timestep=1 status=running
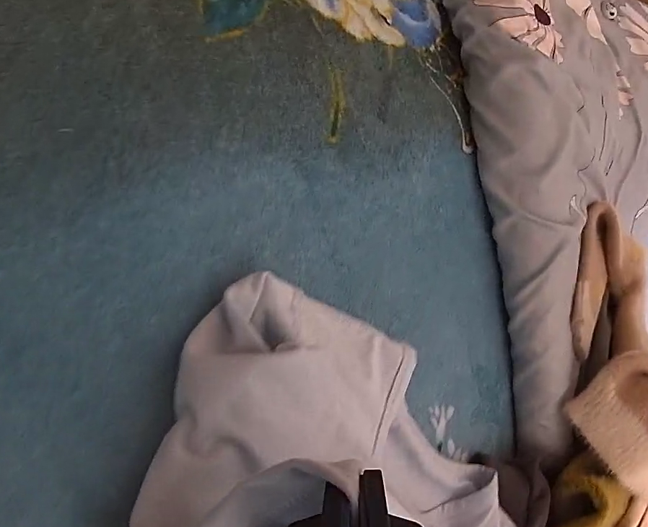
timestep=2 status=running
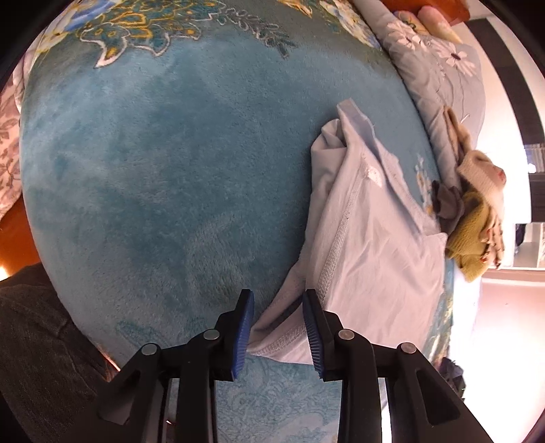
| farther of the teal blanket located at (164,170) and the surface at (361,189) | The surface at (361,189) |
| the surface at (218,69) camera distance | 119 mm |
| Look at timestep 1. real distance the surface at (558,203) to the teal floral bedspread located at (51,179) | 359 mm |
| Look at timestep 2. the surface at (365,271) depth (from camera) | 180 mm |
